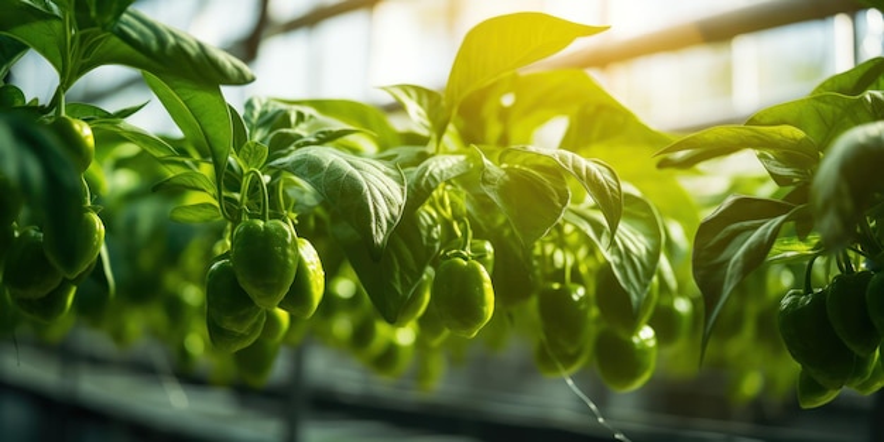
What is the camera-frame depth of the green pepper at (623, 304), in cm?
58.7
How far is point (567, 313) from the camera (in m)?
0.591
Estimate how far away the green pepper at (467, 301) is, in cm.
50.4
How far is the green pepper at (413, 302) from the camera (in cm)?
55.5
